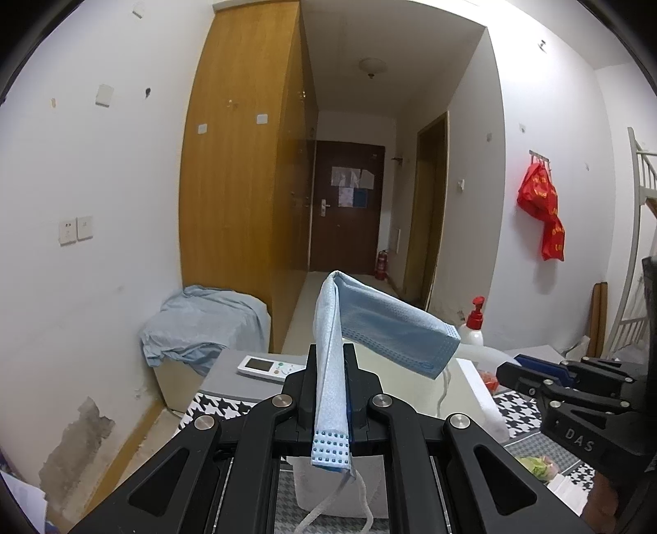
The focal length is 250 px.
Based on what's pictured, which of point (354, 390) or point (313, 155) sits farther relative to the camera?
point (313, 155)

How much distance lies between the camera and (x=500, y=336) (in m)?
1.387

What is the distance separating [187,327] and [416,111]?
3174mm

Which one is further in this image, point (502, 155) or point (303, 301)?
point (303, 301)

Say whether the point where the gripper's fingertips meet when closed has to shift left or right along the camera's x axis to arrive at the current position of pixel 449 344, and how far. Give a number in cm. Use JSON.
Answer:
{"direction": "right", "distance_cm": 7.2}

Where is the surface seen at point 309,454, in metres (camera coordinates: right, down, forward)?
(-0.007, 0.053, 0.068)

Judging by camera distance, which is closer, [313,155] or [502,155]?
[502,155]

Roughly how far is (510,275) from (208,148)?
192.1cm

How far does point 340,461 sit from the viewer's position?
63 mm

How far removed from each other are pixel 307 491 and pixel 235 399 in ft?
0.822

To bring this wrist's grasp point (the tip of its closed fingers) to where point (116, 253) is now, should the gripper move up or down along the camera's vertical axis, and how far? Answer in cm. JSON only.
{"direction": "up", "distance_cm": 17.2}

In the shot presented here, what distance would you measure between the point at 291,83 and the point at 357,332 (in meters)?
1.713

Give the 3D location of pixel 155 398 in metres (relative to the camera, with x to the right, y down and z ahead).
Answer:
(-0.954, 0.615, 1.037)

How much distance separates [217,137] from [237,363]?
125.6cm

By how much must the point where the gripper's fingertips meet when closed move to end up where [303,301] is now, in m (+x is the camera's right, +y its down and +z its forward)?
(-0.298, 0.135, 2.676)

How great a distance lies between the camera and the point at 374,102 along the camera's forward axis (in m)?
2.764

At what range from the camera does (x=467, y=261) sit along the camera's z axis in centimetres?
157.3

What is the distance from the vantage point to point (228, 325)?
1105 millimetres

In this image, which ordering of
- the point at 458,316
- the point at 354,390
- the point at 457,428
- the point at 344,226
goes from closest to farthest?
the point at 457,428 < the point at 354,390 < the point at 458,316 < the point at 344,226

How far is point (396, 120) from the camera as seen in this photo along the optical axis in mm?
3267

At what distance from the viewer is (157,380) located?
3.298 ft

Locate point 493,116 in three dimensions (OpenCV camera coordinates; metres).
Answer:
(1.025, -1.067, 1.067)

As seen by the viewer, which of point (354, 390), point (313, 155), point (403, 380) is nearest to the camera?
point (354, 390)

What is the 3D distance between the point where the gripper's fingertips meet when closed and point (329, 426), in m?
0.061

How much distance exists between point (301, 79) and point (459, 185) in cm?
149.8

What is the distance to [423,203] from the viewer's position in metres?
2.597

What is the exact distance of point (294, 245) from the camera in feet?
7.231
